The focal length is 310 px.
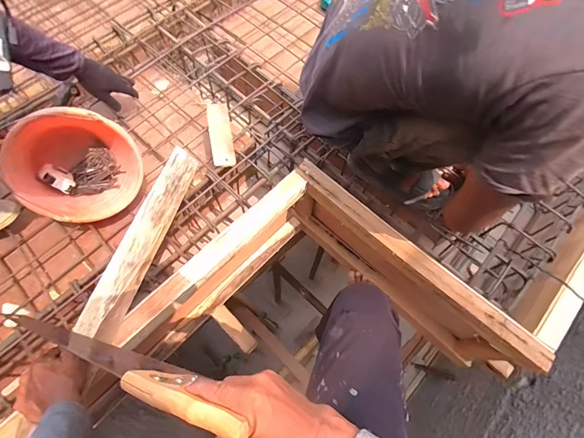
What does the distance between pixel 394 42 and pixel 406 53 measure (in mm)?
23

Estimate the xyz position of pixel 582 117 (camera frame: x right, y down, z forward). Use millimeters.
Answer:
(278, -97, 300)

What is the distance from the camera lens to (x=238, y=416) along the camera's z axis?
11.85 inches

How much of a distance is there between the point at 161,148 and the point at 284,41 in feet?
1.979

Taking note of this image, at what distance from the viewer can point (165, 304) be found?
0.629 meters

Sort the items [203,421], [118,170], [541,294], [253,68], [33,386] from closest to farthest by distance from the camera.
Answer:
1. [203,421]
2. [33,386]
3. [541,294]
4. [118,170]
5. [253,68]

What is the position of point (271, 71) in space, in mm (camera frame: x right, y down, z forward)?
(-68, -495, 1053)

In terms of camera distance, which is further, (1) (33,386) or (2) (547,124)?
(1) (33,386)

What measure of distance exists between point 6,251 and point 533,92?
107.6 centimetres

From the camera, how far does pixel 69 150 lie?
761mm

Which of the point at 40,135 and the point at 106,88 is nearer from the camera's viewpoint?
the point at 40,135

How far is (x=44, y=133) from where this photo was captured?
661 mm

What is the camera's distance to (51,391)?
499 mm

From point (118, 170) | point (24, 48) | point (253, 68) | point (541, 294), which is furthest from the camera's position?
point (253, 68)

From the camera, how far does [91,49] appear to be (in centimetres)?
104.4

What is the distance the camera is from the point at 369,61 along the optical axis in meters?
0.439

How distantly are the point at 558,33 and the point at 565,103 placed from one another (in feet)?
0.210

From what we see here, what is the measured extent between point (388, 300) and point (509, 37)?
0.387 meters

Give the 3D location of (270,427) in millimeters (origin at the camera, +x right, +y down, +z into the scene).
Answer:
(-21, 201, 302)

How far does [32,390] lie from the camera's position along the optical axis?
18.93 inches

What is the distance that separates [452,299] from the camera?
0.655 m

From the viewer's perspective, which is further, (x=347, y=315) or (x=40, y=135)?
(x=40, y=135)

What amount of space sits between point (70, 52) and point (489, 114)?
845mm
